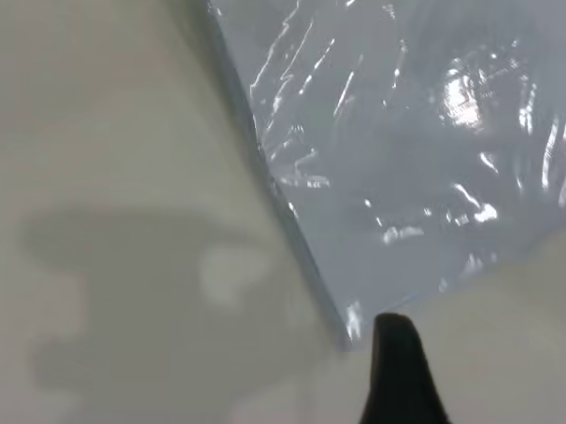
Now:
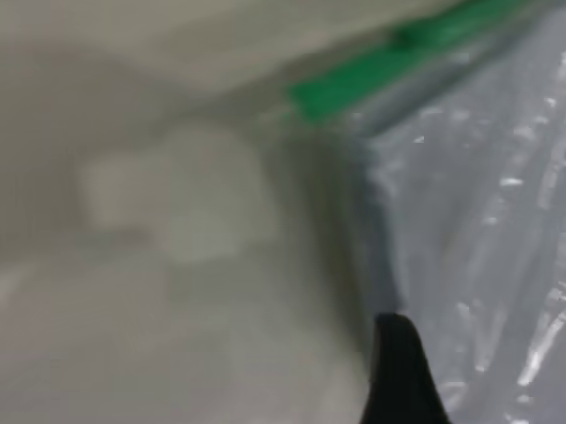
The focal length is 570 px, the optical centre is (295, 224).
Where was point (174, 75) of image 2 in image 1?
out of view
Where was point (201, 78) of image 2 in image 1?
out of view
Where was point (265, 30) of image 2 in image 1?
out of view
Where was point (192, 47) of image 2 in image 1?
out of view
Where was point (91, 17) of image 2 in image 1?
out of view
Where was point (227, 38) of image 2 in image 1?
out of view
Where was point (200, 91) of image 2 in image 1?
out of view
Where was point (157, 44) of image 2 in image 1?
out of view
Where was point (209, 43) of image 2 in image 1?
out of view
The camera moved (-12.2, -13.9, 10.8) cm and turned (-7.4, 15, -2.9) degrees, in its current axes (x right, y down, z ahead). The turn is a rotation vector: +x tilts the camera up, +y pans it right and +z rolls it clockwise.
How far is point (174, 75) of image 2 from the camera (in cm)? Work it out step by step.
Match in image 1: out of view, so can't triangulate
Estimated depth ≈ 15.2 cm
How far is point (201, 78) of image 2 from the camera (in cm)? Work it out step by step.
Match in image 1: out of view, so can't triangulate
Estimated depth ≈ 15.6 cm
